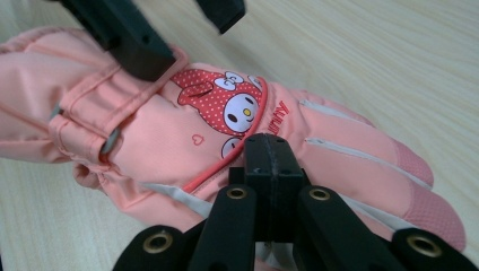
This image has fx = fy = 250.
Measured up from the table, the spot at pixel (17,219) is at 0 millimetres.
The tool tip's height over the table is 58 millimetres.
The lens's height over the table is 158 millimetres.
